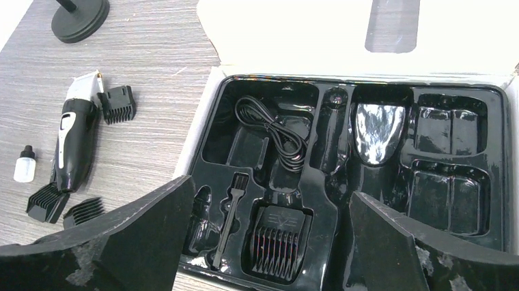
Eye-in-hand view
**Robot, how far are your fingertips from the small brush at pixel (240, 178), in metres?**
Around 0.116 metres, I'd say.

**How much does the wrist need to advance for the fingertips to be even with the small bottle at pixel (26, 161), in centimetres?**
About 17.9 centimetres along the axis.

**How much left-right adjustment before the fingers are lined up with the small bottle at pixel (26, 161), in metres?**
Something like 0.341 metres left.

